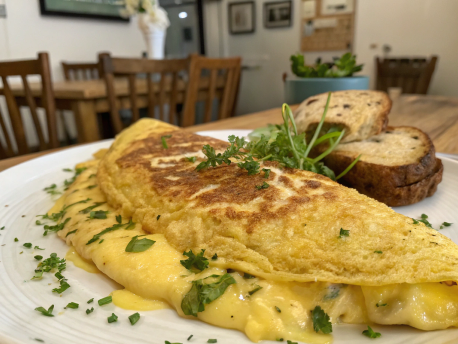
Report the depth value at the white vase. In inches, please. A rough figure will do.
around 88in
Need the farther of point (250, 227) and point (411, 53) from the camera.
point (411, 53)
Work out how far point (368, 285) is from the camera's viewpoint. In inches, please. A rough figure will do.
around 25in
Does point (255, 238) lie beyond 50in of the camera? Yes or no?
no
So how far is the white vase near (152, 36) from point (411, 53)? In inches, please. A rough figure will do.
around 62in
